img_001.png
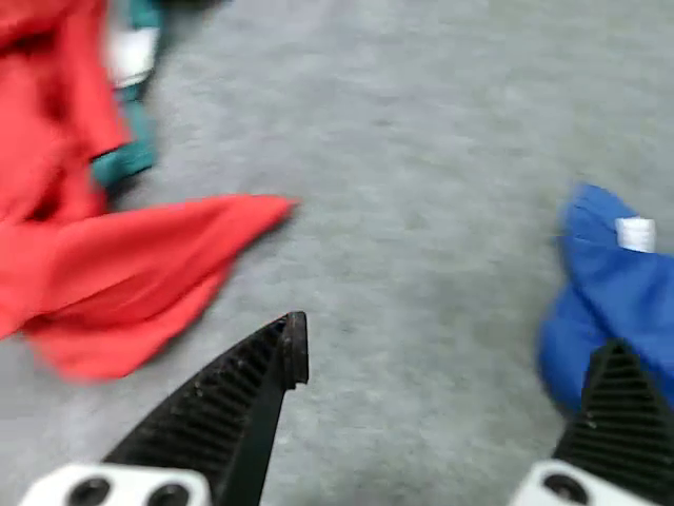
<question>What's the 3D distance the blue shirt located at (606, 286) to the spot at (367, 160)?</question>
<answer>13.8 cm</answer>
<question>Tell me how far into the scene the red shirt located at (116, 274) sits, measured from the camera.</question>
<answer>22.0 cm</answer>
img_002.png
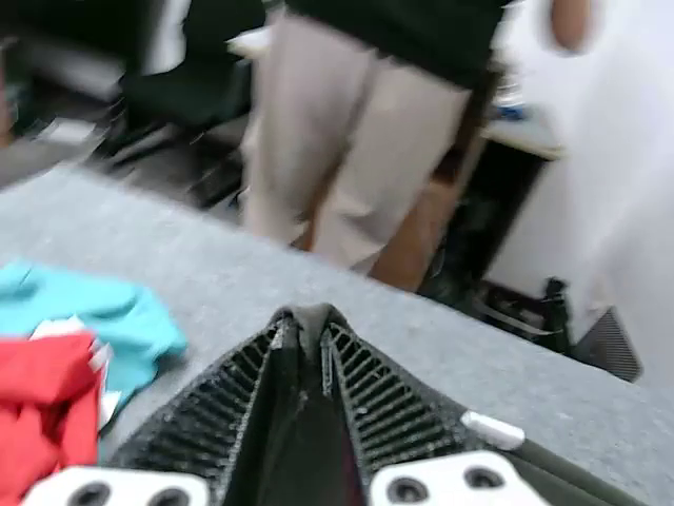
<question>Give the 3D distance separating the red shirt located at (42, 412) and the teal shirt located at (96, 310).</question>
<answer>13.5 cm</answer>
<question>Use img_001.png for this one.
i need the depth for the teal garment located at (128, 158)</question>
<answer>26.3 cm</answer>
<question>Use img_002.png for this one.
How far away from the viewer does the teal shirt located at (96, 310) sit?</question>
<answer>48.6 cm</answer>
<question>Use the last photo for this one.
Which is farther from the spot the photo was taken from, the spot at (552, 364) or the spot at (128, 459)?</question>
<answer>the spot at (552, 364)</answer>
